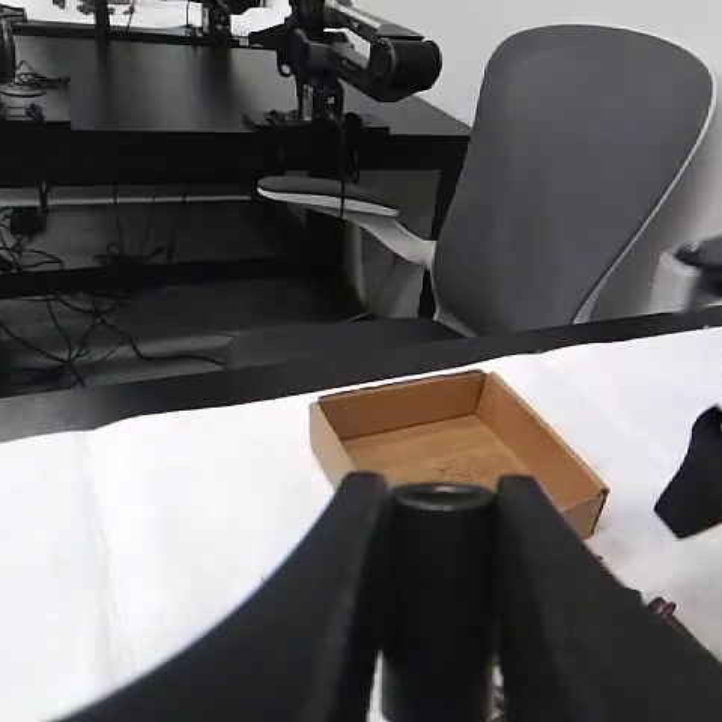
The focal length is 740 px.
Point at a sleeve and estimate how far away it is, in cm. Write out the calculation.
Location: (435, 603)
Opposite edges: (393, 601), (493, 604)
Apparent size = sqrt((493 - 393)^2 + (604 - 601)^2) = 100 px
Real size: about 1.4 cm
Distance from the camera = focal length * real size / apparent size = 740 * 1.4 / 100 = 10.4 cm
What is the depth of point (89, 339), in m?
1.911
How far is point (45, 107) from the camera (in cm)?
120.1
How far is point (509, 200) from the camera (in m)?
1.174
